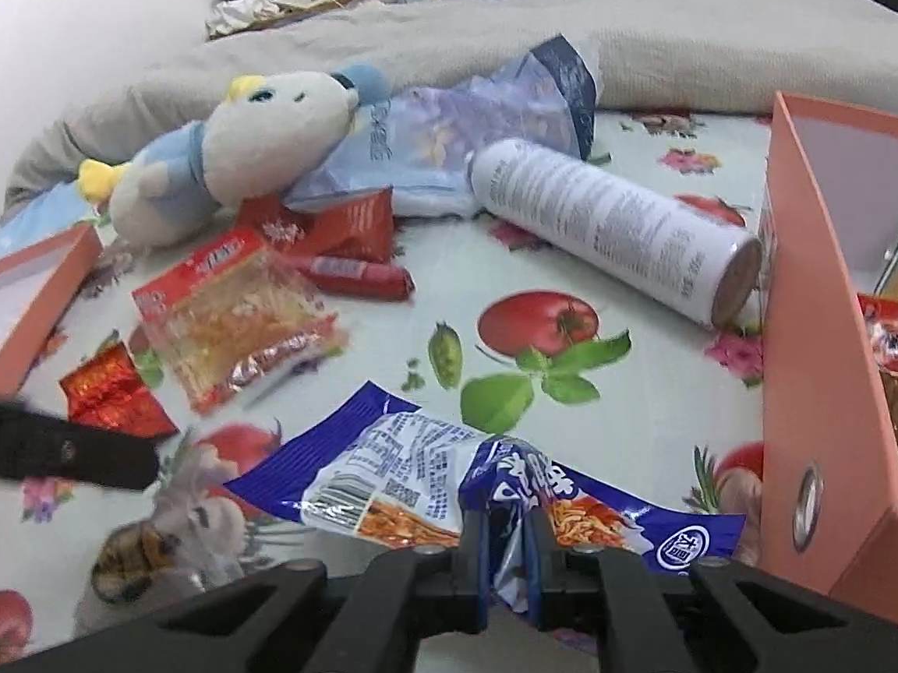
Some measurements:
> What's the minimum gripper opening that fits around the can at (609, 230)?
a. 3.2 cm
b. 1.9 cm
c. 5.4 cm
c. 5.4 cm
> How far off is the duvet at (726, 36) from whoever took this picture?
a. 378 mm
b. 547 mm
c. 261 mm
b. 547 mm
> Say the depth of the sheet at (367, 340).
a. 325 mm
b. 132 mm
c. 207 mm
a. 325 mm
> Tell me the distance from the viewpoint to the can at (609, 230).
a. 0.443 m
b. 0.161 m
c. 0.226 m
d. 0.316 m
d. 0.316 m
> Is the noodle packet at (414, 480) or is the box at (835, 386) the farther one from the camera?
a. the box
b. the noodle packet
b. the noodle packet
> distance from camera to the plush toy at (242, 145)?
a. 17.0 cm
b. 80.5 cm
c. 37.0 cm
c. 37.0 cm
